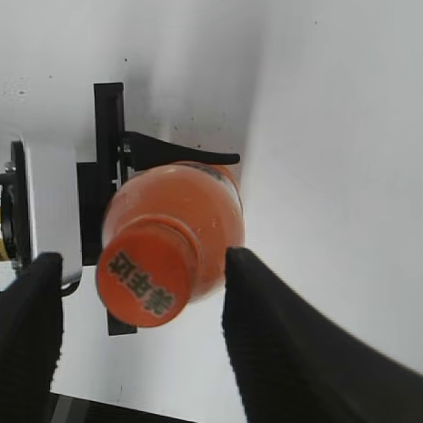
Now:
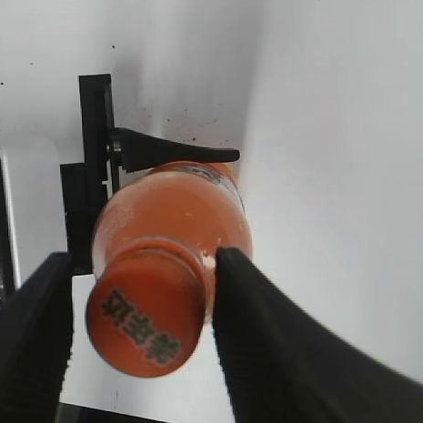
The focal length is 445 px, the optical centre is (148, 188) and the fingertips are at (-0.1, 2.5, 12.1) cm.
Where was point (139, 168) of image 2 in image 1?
[146, 167]
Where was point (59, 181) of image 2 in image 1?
[75, 177]
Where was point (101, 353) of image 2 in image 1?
[107, 305]
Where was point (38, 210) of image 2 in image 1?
[56, 197]
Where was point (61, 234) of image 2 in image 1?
[75, 224]
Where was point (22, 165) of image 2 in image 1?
[44, 158]
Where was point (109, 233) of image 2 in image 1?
[117, 214]
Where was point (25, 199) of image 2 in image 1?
[44, 186]
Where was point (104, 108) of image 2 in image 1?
[116, 113]
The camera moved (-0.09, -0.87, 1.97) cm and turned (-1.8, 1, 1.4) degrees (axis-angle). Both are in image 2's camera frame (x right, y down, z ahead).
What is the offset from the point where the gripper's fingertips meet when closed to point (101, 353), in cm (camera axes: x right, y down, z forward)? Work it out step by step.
Same point in image 1: (107, 305)
Lens distortion: small
Corrected for the turn = (107, 305) rotated by (1.8, -1, -1.4) degrees = (102, 291)
Shift in y = 291 − 353 = -62 px
Pixels from centre = 291 − 188 = 103 px
Depth = (focal length × move down − pixels from centre × move ahead) / shift = (445 × (-0.87) − 103 × 1.97) / (-62) = (-387.15 − 202.91) / (-62) = -590.06 / (-62) = 9.5 cm
Right of the camera = (x − centre x) × depth / focal length = (101 − 148) × 9.5 / 445 = -1.0 cm
Down from the camera = (y − centre y) × depth / focal length = (353 − 188) × 9.5 / 445 = 3.5 cm
From the fingertips = (right, down, depth) − fingertips = (-1.0, 3.5, 9.5) − (-0.1, 2.5, 12.1) = (-0.9, 1.0, -2.6) cm
Is that point where the fingertips would close? maybe
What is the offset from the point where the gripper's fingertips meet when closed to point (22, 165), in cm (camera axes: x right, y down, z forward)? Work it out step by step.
Same point in image 1: (44, 158)
Lens distortion: small
Corrected for the turn = (44, 158) rotated by (1.8, -1, -1.4) degrees = (35, 146)
Shift in y = 146 − 165 = -19 px
Pixels from centre = 146 − 188 = -42 px
Depth = (focal length × move down − pixels from centre × move ahead) / shift = (445 × (-0.87) − (-42) × 1.97) / (-19) = (-387.15 − (-82.74)) / (-19) = -304.41 / (-19) = 16.0 cm
Right of the camera = (x − centre x) × depth / focal length = (22 − 148) × 16.0 / 445 = -4.5 cm
Down from the camera = (y − centre y) × depth / focal length = (165 − 188) × 16.0 / 445 = -0.8 cm
From the fingertips = (right, down, depth) − fingertips = (-4.5, -0.8, 16.0) − (-0.1, 2.5, 12.1) = (-4.4, -3.3, 3.9) cm
Is that point where the fingertips would close? no
